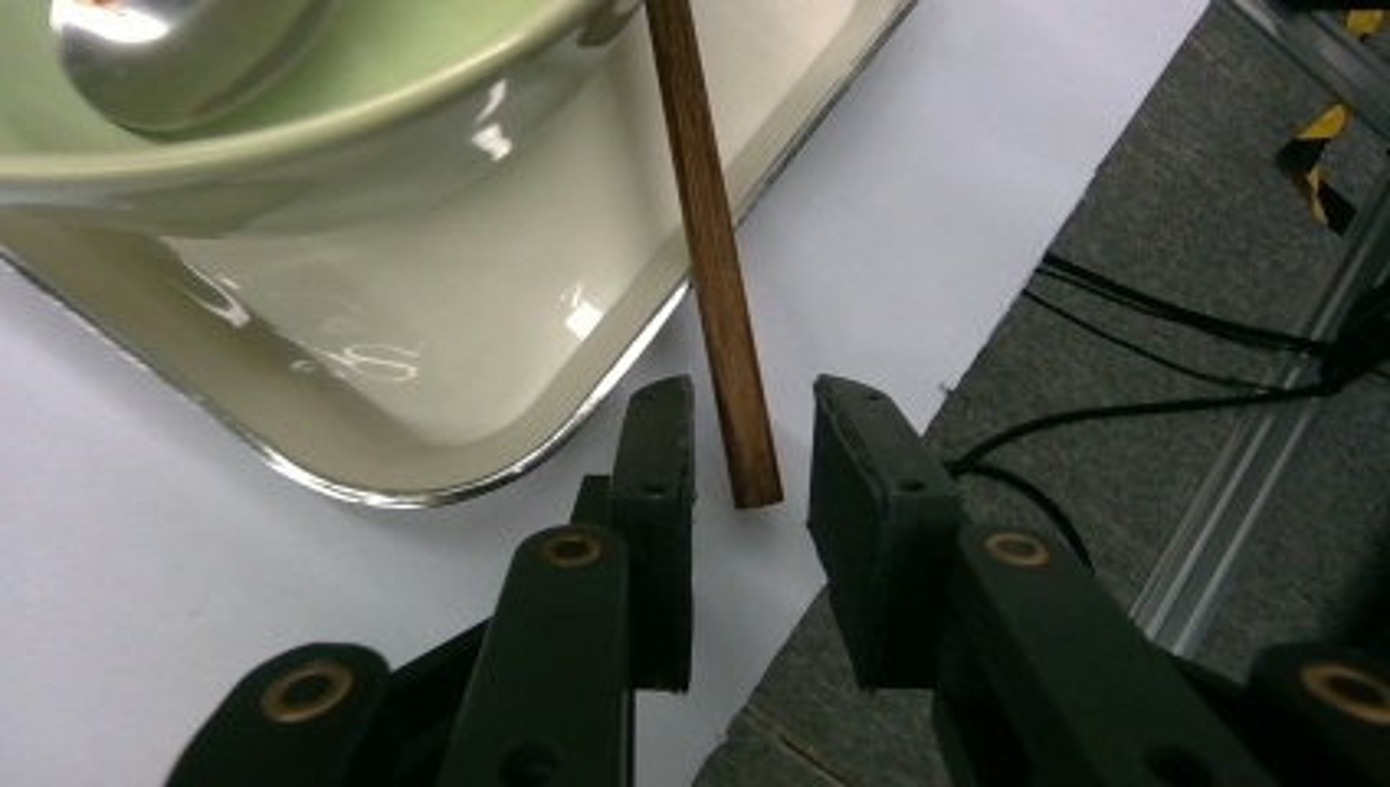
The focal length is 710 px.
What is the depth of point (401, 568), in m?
0.114
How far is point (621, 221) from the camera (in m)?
0.125
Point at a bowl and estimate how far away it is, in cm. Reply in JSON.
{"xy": [431, 83], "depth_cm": 5.7}
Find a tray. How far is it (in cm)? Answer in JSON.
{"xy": [401, 349], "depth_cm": 11.7}
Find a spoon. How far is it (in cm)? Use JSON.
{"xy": [172, 60], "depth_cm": 9.5}
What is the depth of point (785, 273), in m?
0.130
